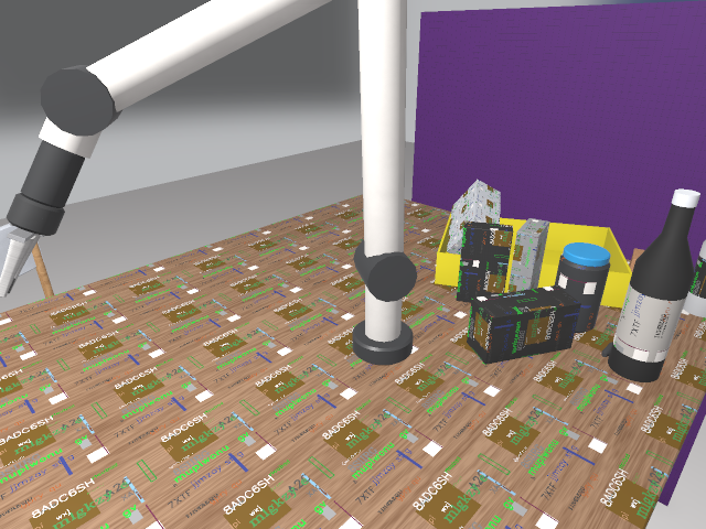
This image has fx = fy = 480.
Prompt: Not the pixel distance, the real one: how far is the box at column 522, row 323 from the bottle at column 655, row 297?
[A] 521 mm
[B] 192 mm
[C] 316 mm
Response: B

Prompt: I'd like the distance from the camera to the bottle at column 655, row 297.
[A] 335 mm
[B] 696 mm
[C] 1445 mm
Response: B

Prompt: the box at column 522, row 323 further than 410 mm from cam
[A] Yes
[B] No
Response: A

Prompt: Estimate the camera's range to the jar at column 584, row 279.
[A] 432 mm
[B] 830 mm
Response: B

